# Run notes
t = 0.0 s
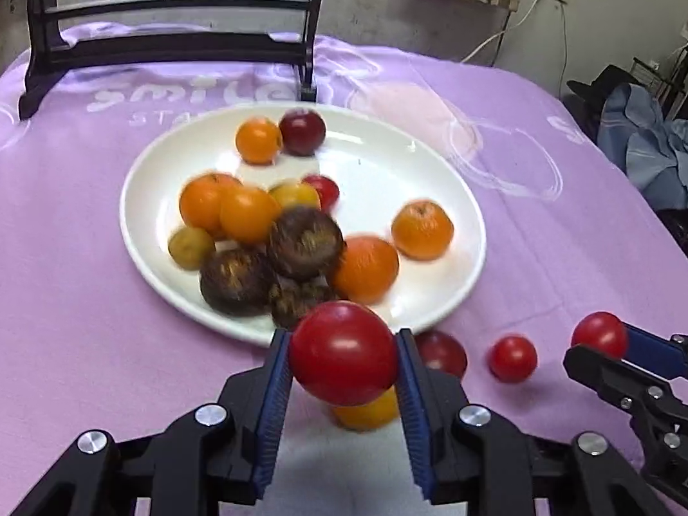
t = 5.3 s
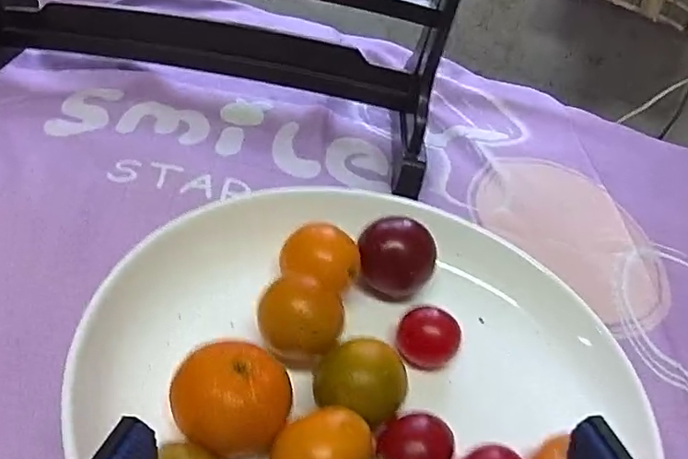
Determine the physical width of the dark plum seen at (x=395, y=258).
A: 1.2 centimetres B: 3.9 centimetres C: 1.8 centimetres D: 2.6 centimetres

B

